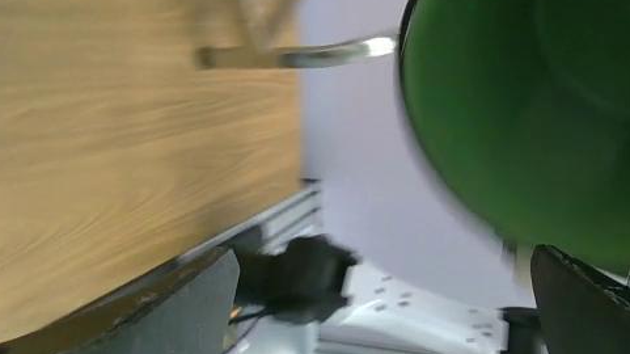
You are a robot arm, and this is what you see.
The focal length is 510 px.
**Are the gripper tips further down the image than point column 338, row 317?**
No

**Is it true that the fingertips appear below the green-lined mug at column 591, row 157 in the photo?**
Yes

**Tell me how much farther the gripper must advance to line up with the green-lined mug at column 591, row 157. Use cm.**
4.9 cm

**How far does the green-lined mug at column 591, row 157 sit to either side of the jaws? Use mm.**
Right by 79 mm

